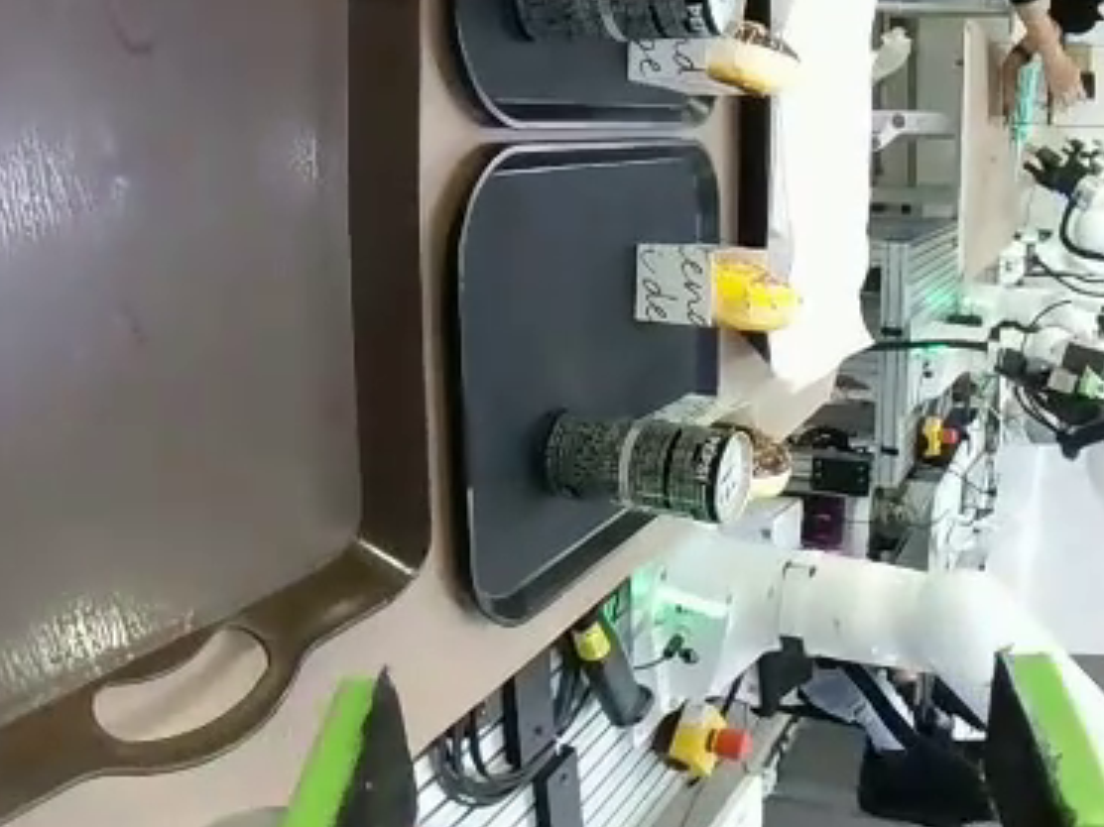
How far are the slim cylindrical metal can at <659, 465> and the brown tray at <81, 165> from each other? about 34.0 cm
